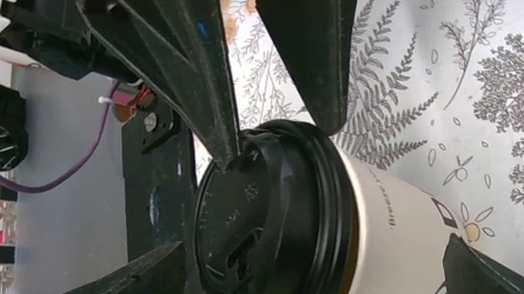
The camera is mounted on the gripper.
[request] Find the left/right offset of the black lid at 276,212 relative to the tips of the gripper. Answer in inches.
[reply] 0.5in to the left, approximately.
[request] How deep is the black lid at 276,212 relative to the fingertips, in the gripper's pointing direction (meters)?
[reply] Looks like 0.010m.
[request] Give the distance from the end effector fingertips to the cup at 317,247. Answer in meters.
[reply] About 0.003m straight-line.
